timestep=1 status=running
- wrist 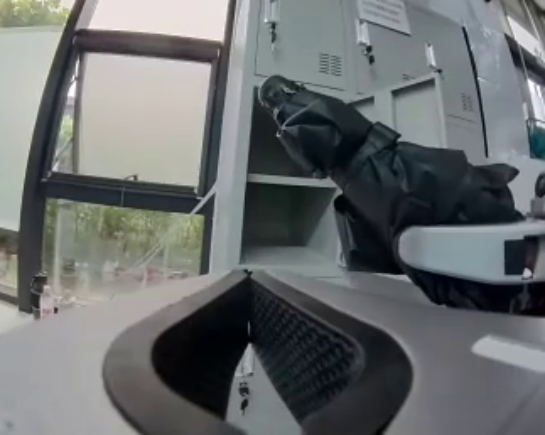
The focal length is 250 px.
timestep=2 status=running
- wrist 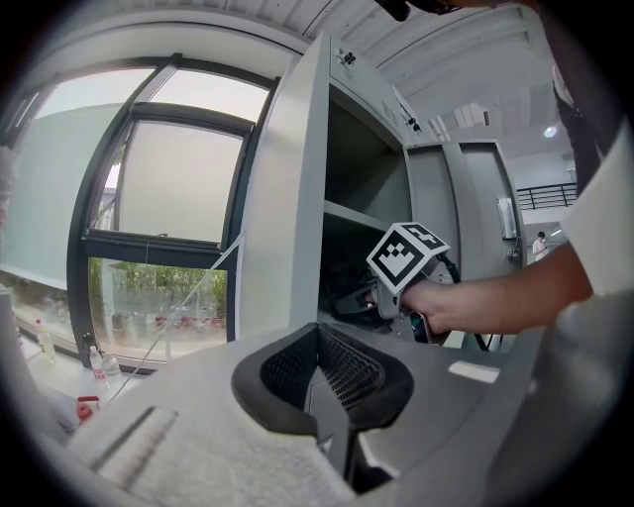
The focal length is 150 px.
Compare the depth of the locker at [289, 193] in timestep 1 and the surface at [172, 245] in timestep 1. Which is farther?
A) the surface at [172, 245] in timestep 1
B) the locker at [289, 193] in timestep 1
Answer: A
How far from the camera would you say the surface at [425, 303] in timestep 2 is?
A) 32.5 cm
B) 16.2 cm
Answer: B
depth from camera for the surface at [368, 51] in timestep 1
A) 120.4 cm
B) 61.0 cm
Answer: B
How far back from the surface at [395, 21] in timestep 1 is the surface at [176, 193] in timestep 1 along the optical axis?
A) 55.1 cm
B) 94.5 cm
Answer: A
